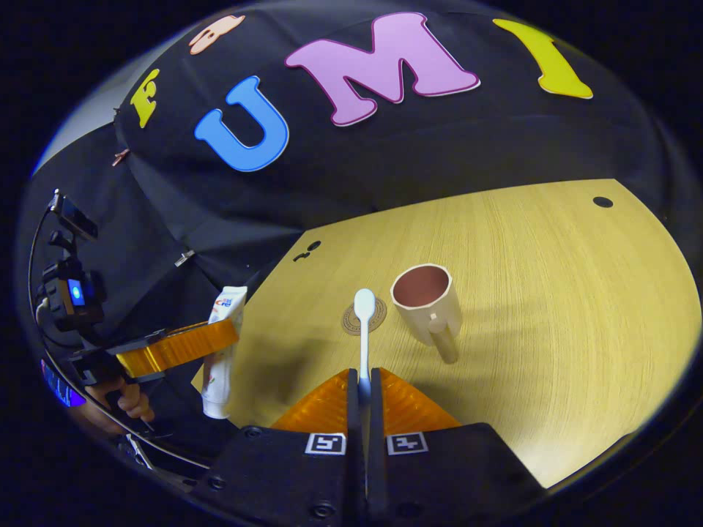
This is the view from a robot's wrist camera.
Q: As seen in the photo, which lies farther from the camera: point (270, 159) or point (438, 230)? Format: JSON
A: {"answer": "point (270, 159)"}
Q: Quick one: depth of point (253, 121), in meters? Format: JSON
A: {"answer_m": 0.516}
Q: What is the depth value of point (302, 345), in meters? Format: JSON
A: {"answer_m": 0.413}
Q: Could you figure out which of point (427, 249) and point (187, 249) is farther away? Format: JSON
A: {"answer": "point (187, 249)"}
